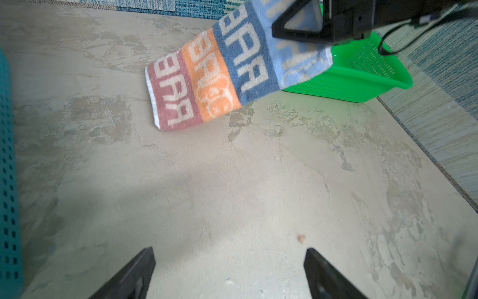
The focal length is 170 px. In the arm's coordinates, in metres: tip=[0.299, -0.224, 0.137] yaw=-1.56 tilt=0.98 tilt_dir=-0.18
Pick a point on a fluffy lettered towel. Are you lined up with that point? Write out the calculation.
Fluffy lettered towel: pixel (234, 64)
Going straight down, the gripper lands at: (199, 240)
Error right in the image ≈ 0.024 m
Error up in the image ≈ 0.206 m
Image right, in the arm's axes = (cos(yaw), sin(yaw)) = (cos(-1.56), sin(-1.56)) = (0.011, -1.000)
Image up, in the arm's axes = (-sin(yaw), cos(yaw)) = (1.000, 0.011)
Move = error right × image right + error up × image up = 0.024 × (0.011, -1.000) + 0.206 × (1.000, 0.011) = (0.206, -0.022) m
New position = tip + move = (0.299, -0.224) + (0.206, -0.022) = (0.505, -0.246) m
Length of the move = √(0.206² + (-0.022)²) = 0.207 m
Lined up (within 0.02 m)? 0.207 ≥ 0.02, so no
